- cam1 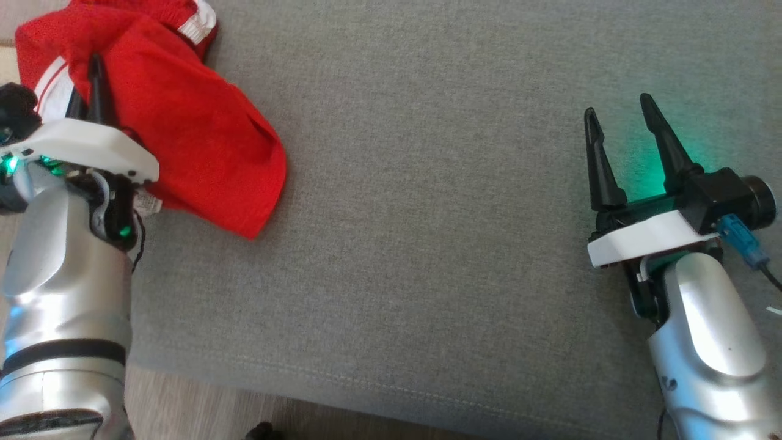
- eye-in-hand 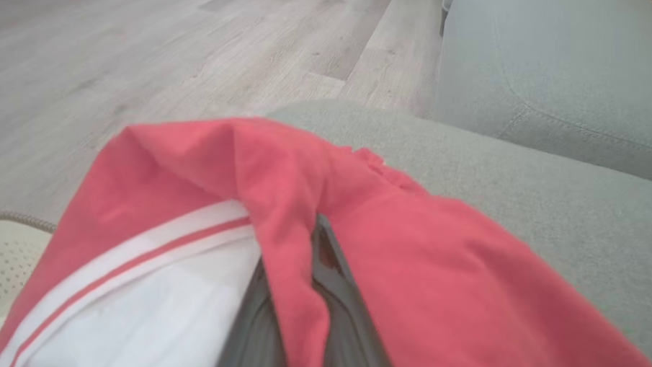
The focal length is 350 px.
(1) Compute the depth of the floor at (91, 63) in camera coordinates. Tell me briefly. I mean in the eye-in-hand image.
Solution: It's 39.9 inches away.
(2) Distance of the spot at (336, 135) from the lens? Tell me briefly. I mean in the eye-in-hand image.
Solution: About 11.4 inches from the camera.
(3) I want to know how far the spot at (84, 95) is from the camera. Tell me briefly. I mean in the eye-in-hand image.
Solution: 35.3 inches or so.
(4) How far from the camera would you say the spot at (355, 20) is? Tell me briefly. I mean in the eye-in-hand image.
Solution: I'd estimate 62.6 inches.
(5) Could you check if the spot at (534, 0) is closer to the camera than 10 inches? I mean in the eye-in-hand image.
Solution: No.
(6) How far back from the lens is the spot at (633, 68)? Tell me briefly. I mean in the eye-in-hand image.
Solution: The spot at (633, 68) sits about 20.4 inches away.
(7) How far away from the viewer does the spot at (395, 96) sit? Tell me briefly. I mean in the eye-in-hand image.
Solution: About 44.3 inches.
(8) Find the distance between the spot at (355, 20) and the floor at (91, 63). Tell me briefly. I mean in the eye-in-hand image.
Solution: About 42.5 inches, straight-line.
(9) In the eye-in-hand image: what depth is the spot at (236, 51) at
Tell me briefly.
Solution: Depth: 47.4 inches.
